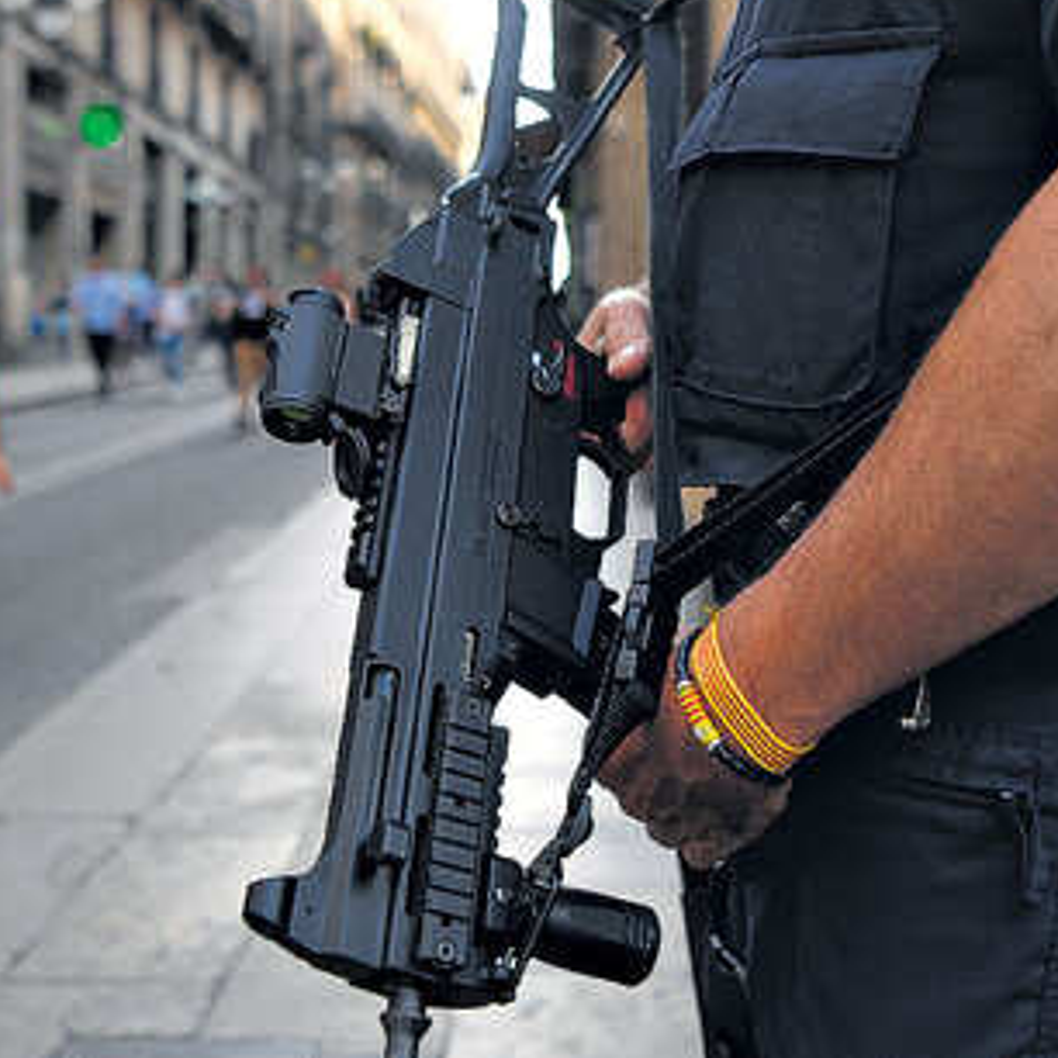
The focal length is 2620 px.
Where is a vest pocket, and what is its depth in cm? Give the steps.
Pixel: (793, 223)
Endpoints: (738, 427), (848, 32)
Span in the image = sqrt((848 - 738)**2 + (427 - 32)**2) = 410 px
True span ~ 18.3 cm
Depth = focal length * true span / span in the image = 2620 * 18.3 / 410 = 116.9 cm
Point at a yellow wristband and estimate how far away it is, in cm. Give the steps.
Pixel: (738, 707)
Endpoints: (696, 641), (783, 772)
Span in the image = sqrt((783 - 696)**2 + (772 - 641)**2) = 157 px
True span ~ 6.8 cm
Depth = focal length * true span / span in the image = 2620 * 6.8 / 157 = 113.5 cm
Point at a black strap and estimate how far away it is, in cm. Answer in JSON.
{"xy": [662, 233], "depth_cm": 128.4}
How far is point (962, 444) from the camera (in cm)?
105.4
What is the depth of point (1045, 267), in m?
1.036
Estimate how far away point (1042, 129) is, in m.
1.101
